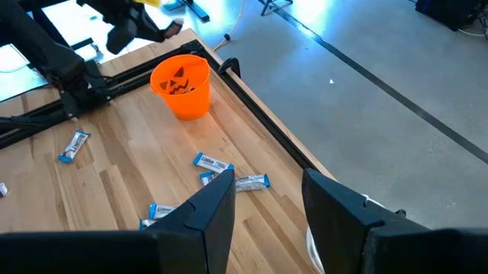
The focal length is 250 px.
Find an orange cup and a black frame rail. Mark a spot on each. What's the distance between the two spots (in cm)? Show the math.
Orange cup: at (180, 75), depth ≈ 68.5 cm
Black frame rail: at (19, 126), depth ≈ 63.2 cm
Difference across the image ≈ 42.8 cm
Depth difference = 68.5 - 63.2 = 5.3 cm
Distance = √(difference across the image² + depth difference²) = √(42.8² + 5.3²) = 43.1 cm
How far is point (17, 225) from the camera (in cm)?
52.8
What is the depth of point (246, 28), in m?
2.380
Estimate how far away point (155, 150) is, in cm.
62.3
